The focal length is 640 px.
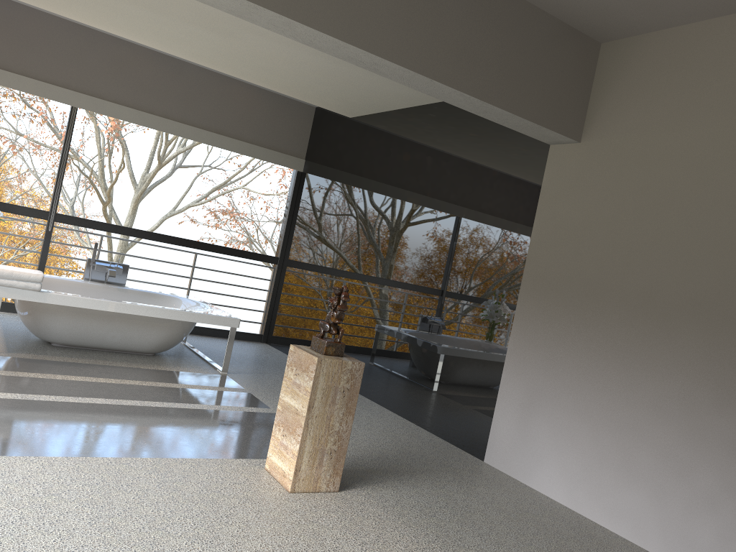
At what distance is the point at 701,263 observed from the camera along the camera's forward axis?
11.4 ft

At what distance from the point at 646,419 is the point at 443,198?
255cm

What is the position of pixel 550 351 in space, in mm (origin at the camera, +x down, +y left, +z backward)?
(541, -1214, -4230)

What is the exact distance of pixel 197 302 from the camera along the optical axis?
6.34 m

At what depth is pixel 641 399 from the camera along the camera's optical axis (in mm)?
3631

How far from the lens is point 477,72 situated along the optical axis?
149 inches

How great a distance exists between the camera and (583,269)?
412 centimetres

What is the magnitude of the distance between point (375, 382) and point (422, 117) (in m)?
2.49

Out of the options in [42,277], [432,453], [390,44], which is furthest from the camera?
[42,277]

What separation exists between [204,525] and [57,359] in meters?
2.90

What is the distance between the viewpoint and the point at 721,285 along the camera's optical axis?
11.0ft

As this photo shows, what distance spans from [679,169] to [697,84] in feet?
1.64

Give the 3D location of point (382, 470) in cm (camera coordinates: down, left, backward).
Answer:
(122, -9, -388)

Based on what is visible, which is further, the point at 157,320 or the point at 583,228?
the point at 157,320

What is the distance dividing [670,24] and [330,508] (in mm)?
3407

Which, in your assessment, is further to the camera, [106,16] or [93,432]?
[106,16]

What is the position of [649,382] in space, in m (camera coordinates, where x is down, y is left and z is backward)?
(0.64, -1.59, -3.61)

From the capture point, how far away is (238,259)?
31.2 feet

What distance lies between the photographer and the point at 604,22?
13.1ft

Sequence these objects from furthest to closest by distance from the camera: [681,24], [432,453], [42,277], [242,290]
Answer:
[242,290] → [42,277] → [432,453] → [681,24]

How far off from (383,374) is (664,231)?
2.85 m

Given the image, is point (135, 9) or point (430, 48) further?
point (135, 9)

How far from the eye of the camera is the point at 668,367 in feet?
11.6
